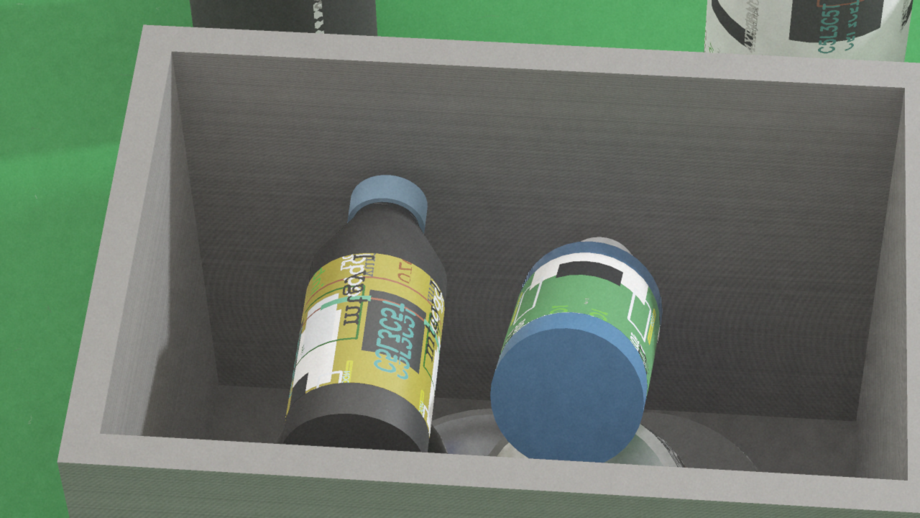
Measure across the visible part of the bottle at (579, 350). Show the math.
Actual size ≈ 5.4 cm
Edge pixels: (506, 334), (652, 366)
Size in pixels = √((652 − 506)² + (366 − 334)²) = 149 px
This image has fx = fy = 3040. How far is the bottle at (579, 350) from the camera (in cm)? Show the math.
Depth = focal length × actual size ÷ size in pixels = 3040 × 5.4 ÷ 149 = 110.2 cm
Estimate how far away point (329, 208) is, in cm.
121.4
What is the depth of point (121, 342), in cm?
107.4
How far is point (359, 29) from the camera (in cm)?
139.5
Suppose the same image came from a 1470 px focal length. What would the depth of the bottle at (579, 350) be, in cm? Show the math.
Depth = focal length × actual size ÷ size in pixels = 1470 × 5.4 ÷ 149 = 53.3 cm
